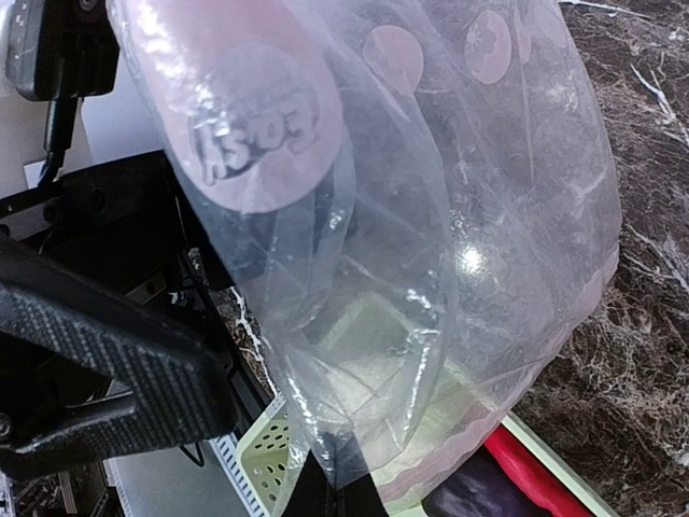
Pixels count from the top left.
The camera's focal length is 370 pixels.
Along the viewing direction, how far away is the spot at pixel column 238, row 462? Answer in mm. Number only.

298

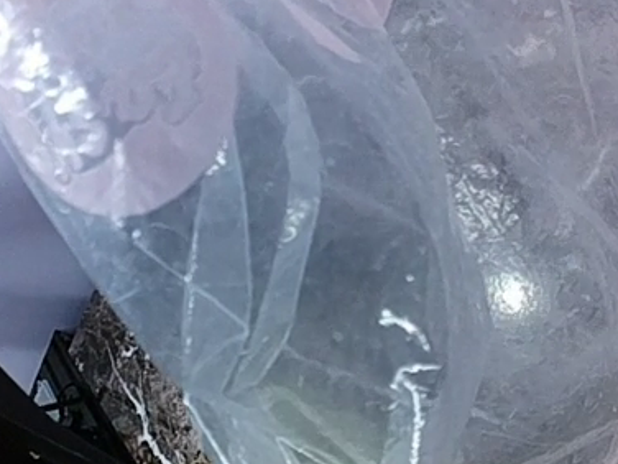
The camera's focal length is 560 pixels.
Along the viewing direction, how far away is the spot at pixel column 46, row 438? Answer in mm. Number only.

143

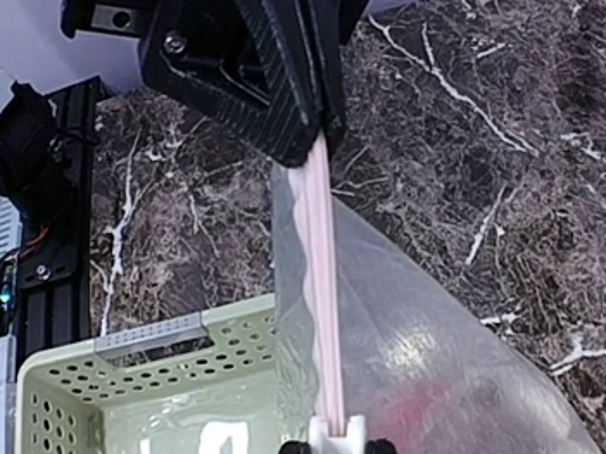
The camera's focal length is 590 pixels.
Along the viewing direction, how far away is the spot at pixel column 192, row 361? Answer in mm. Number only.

405

